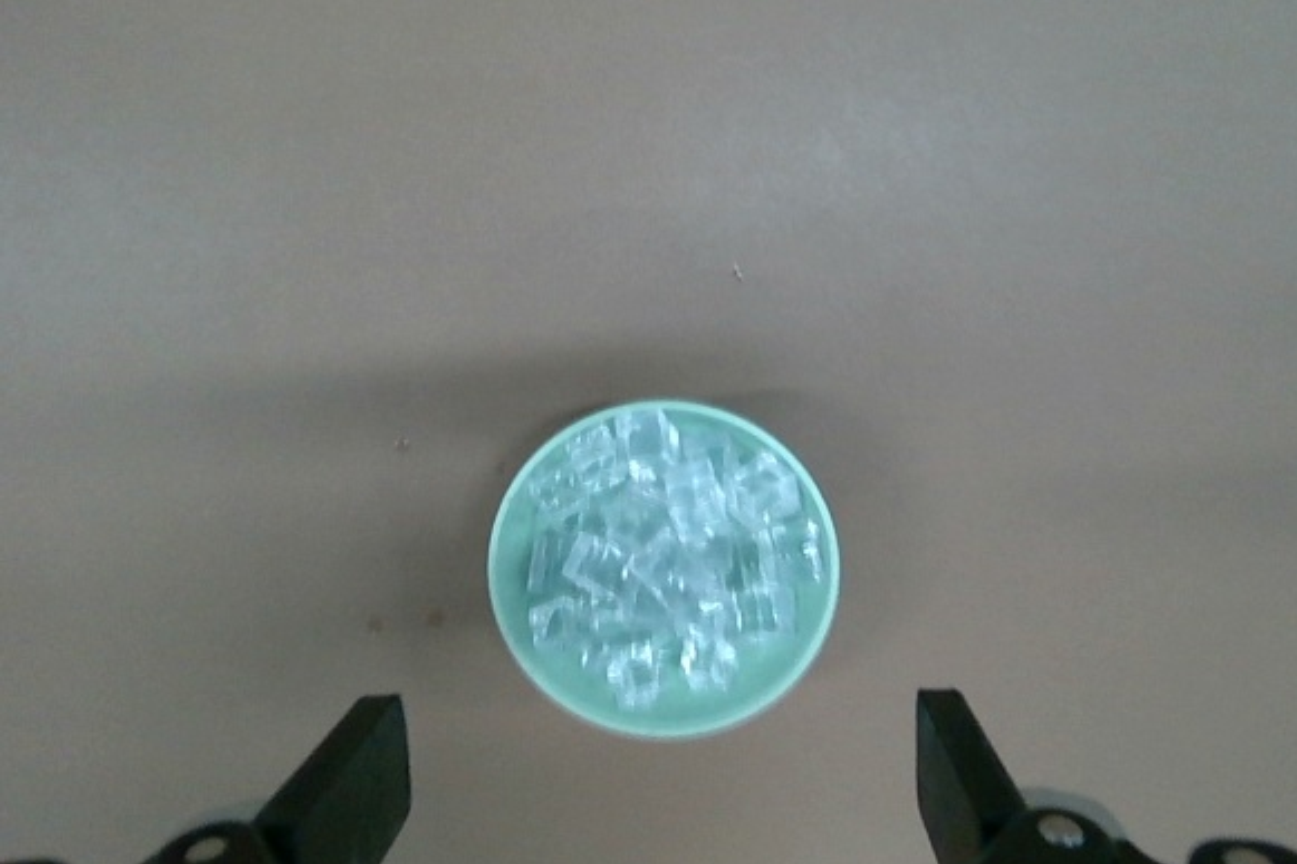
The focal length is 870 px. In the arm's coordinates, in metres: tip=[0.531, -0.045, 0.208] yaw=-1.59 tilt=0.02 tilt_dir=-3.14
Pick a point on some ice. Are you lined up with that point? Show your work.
Ice: at (648, 436)
Going straight down, the gripper lands at: (687, 485)
Gap right in the image ≈ -0.014 m
Gap up in the image ≈ 0.020 m
Image right, in the arm's axes = (cos(yaw), sin(yaw)) = (cos(-1.59), sin(-1.59)) = (-0.019, -1.000)
Image up, in the arm's axes = (-sin(yaw), cos(yaw)) = (1.000, -0.019)
Move = gap right * image right + gap up * image up = -0.014 * (-0.019, -1.000) + 0.020 * (1.000, -0.019) = (0.020, 0.014) m
New position = tip + move = (0.531, -0.045) + (0.020, 0.014) = (0.551, -0.031) m
Distance to move = sqrt(0.020^2 + 0.014^2) = 0.024 m
Lined up (within 0.02 m)? 0.024 >= 0.02, so no
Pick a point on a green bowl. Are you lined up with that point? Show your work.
Green bowl: at (771, 670)
Going straight down, the gripper lands at: (687, 485)
Gap right in the image ≈ 0.032 m
Gap up in the image ≈ -0.074 m
Image right, in the arm's axes = (cos(yaw), sin(yaw)) = (cos(-1.59), sin(-1.59)) = (-0.019, -1.000)
Image up, in the arm's axes = (-sin(yaw), cos(yaw)) = (1.000, -0.019)
Move = gap right * image right + gap up * image up = 0.032 * (-0.019, -1.000) + (-0.074) * (1.000, -0.019) = (-0.075, -0.031) m
New position = tip + move = (0.531, -0.045) + (-0.075, -0.031) = (0.456, -0.076) m
Distance to move = sqrt((-0.075)^2 + (-0.031)^2) = 0.081 m
Lined up (within 0.02 m)? 0.081 >= 0.02, so no
